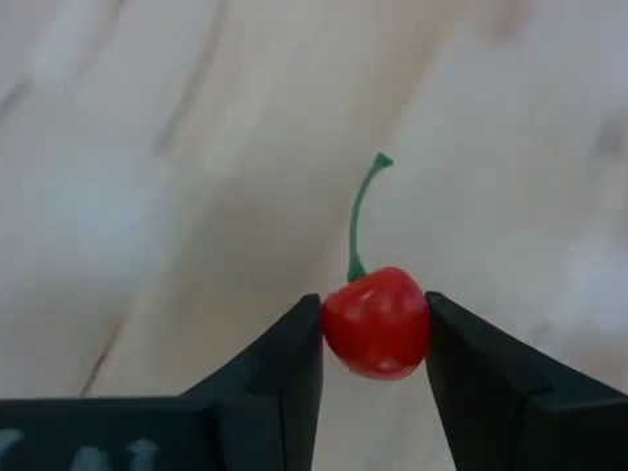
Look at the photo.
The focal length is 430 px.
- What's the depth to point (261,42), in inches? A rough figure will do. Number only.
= 4
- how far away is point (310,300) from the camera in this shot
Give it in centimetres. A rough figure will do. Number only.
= 10
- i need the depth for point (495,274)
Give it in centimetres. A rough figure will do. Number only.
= 13
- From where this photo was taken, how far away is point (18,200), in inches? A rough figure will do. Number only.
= 4
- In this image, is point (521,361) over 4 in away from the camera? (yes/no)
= no
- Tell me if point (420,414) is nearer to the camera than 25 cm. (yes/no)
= yes
